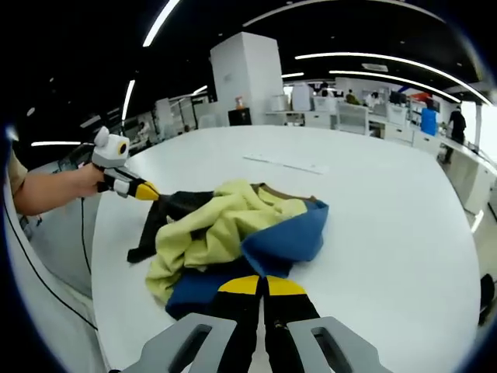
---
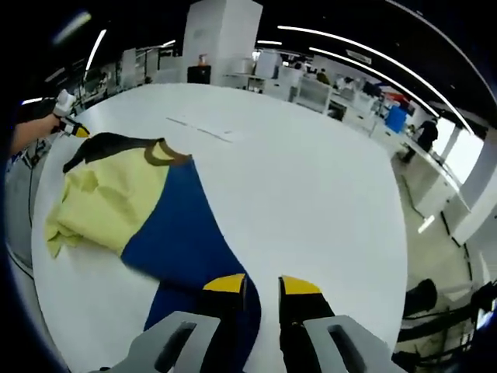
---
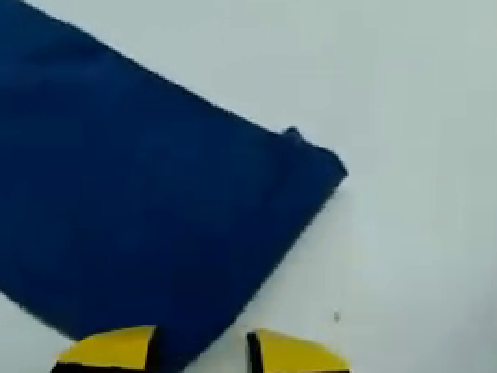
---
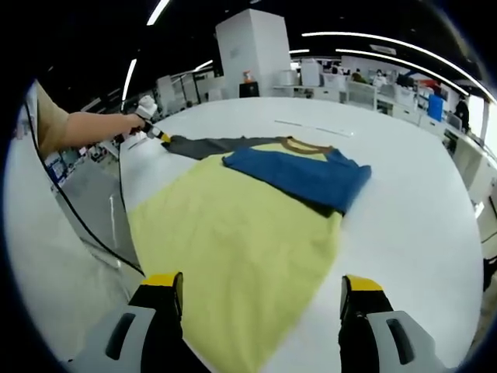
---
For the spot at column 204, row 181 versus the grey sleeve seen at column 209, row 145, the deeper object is the grey sleeve seen at column 209, row 145.
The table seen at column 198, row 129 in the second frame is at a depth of 0.39 metres.
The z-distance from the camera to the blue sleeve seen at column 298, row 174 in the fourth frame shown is 0.28 metres.
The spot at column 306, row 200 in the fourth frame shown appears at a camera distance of 0.24 metres.
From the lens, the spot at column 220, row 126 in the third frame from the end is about 0.42 metres away.
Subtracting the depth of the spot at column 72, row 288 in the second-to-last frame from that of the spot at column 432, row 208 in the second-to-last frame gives 0.02 metres.
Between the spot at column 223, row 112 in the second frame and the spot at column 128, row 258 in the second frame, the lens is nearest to the spot at column 128, row 258 in the second frame.
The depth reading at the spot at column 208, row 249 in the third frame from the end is 0.17 metres.
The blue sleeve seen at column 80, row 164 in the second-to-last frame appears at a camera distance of 0.15 metres.
